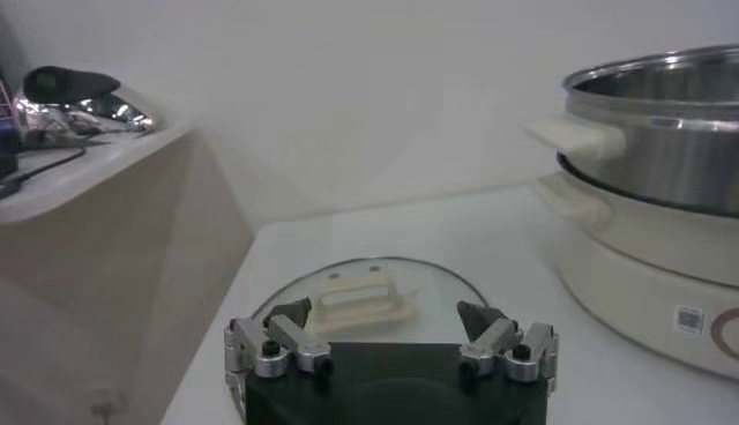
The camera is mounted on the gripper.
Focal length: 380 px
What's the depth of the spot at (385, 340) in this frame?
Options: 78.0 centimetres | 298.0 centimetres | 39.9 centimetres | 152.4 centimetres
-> 39.9 centimetres
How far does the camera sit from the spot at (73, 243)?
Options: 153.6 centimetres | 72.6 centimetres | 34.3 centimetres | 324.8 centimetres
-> 72.6 centimetres
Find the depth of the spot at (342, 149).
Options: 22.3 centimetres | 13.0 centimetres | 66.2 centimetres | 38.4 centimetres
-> 66.2 centimetres
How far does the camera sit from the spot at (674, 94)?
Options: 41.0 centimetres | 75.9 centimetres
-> 41.0 centimetres
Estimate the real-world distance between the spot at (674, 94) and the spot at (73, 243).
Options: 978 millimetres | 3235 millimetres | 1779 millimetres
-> 978 millimetres
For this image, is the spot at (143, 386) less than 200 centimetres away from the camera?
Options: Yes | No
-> Yes
